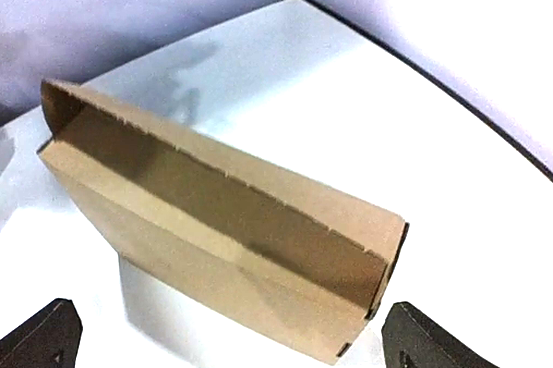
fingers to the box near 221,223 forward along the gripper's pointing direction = 10.5 cm
